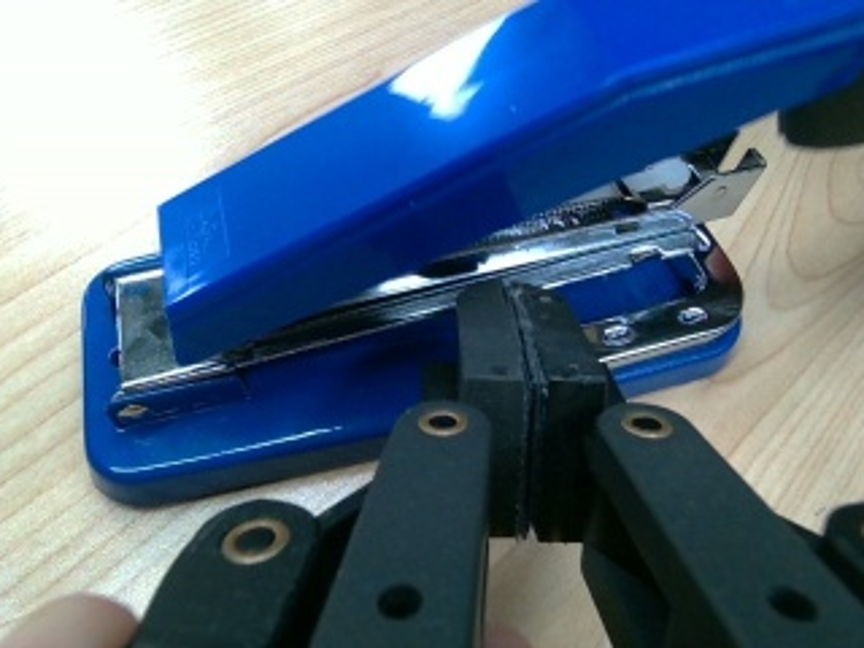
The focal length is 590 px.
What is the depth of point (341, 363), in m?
0.109
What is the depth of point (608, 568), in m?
0.069
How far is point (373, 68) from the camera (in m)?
0.181
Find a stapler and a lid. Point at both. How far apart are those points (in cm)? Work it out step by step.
Stapler: pixel (500, 168), depth ~ 7.9 cm
Lid: pixel (584, 87), depth ~ 7.6 cm
Gap in the image plane ~ 1.5 cm
Depth gap = 7.9 - 7.6 = 0.3 cm
Total distance = sqrt(gap in the image plane**2 + depth gap**2) = sqrt(1.5**2 + 0.3**2) = 1.5 cm
